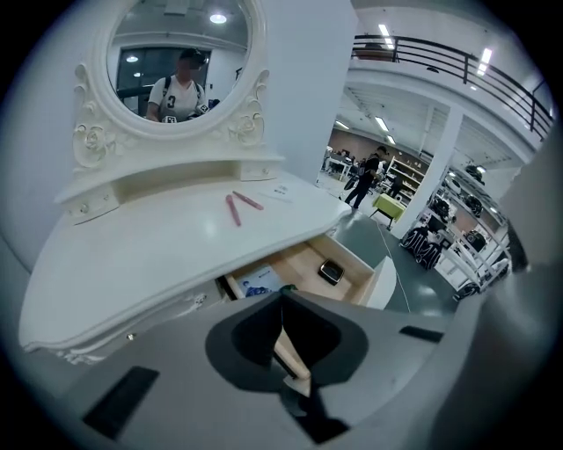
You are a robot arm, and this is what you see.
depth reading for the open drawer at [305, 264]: 393 mm
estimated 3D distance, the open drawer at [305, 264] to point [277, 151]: 537 mm
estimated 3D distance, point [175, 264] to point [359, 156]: 6034 mm
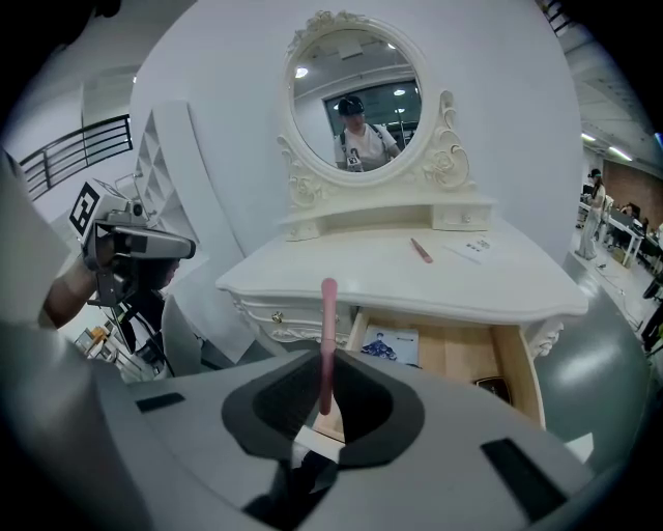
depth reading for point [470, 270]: 230 mm
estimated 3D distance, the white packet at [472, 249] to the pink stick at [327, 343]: 375 mm
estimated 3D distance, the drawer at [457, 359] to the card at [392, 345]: 136 mm
